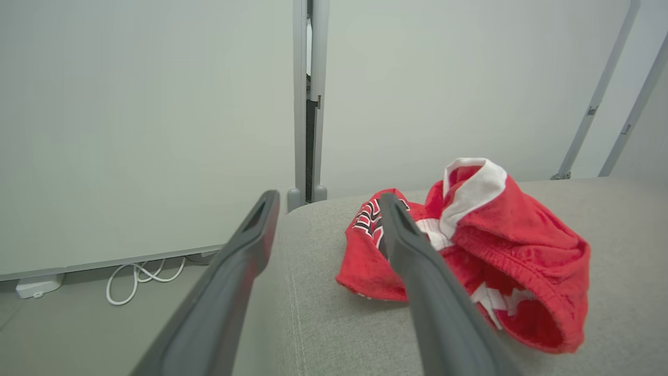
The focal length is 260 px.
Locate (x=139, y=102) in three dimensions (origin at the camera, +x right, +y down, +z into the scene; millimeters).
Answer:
(-406, -177, 525)

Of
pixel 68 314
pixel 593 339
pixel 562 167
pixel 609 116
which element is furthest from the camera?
pixel 562 167

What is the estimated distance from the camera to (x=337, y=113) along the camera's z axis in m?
0.665

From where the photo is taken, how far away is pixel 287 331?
27.4 centimetres

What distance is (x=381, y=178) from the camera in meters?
0.809

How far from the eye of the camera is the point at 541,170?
1.012m

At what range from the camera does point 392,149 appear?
765mm

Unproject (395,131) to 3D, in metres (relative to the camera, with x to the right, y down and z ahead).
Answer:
(0.184, -0.158, 0.738)

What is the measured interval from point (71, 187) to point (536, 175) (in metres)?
1.510

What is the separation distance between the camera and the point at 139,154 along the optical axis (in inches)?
22.42

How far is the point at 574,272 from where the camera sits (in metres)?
0.184

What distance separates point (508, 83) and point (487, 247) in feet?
2.547

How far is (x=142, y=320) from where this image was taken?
0.603 metres

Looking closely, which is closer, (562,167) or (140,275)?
(140,275)

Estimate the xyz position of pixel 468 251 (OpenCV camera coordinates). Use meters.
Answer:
(0.125, 0.060, 0.232)

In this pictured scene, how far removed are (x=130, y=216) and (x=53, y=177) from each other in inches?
6.83

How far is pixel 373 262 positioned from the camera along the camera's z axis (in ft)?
0.785

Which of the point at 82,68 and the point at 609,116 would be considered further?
the point at 609,116

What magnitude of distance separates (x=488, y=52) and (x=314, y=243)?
2.381 feet

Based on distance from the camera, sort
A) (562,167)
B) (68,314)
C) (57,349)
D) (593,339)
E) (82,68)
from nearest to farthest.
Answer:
1. (593,339)
2. (82,68)
3. (57,349)
4. (68,314)
5. (562,167)

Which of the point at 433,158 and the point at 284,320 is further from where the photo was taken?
the point at 433,158

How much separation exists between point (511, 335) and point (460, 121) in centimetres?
69.3

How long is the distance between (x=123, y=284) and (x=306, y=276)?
686 millimetres
